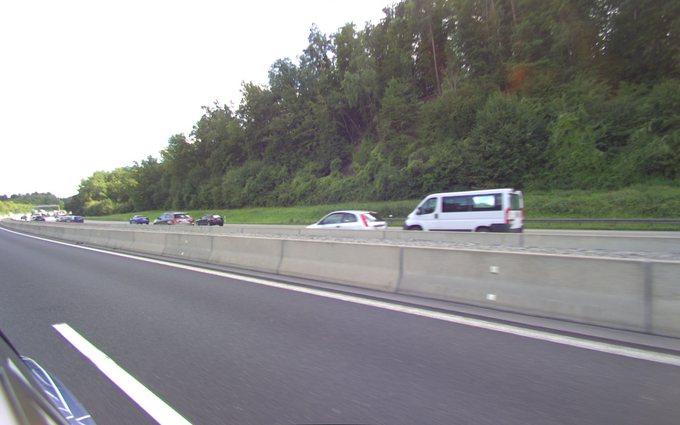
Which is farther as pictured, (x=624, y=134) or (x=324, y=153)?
(x=324, y=153)

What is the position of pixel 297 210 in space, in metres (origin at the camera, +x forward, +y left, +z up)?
(57.70, 6.07, 0.15)

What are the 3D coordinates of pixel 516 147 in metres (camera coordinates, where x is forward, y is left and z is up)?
(41.27, -21.18, 7.27)

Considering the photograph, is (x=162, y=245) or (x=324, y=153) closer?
(x=162, y=245)

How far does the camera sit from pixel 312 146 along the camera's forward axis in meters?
73.6

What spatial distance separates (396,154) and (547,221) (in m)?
48.7

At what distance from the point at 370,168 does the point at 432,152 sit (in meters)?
9.87

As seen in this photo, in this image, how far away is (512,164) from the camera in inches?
1574

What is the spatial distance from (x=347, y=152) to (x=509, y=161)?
108 feet

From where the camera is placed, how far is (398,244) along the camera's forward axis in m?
8.10

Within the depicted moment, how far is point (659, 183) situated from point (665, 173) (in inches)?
92.2

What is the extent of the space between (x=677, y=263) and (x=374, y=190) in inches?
1934

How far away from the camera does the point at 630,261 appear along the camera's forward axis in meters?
4.47

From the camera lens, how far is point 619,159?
35913 mm

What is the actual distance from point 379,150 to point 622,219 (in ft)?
123

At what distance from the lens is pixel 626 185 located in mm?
34739

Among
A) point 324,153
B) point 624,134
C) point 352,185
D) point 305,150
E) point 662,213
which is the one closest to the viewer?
point 662,213

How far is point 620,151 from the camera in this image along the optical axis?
36.3 meters

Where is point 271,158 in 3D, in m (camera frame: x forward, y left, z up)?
(78.67, 14.17, 11.47)

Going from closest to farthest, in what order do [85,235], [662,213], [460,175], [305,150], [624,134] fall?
1. [85,235]
2. [662,213]
3. [624,134]
4. [460,175]
5. [305,150]

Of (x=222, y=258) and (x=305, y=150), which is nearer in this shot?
(x=222, y=258)

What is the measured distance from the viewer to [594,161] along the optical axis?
3647 cm

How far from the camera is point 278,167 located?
7154 cm
